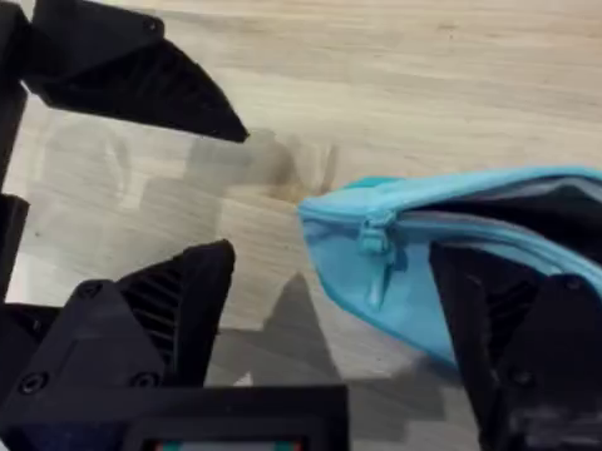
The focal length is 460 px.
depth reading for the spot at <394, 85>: 0.303 m
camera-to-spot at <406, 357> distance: 0.248 m
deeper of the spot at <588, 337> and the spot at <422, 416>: the spot at <422, 416>
